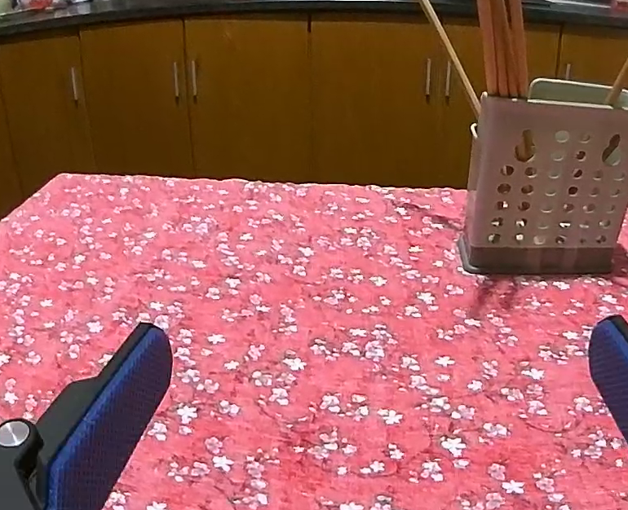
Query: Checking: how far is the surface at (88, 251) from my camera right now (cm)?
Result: 41.5 centimetres
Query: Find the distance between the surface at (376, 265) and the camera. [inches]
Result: 15.6 inches
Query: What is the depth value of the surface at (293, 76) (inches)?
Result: 55.3 inches
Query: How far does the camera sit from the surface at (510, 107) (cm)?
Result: 30.3 centimetres
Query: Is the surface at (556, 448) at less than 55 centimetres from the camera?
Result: Yes
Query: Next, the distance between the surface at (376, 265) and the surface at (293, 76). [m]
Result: 1.144 metres
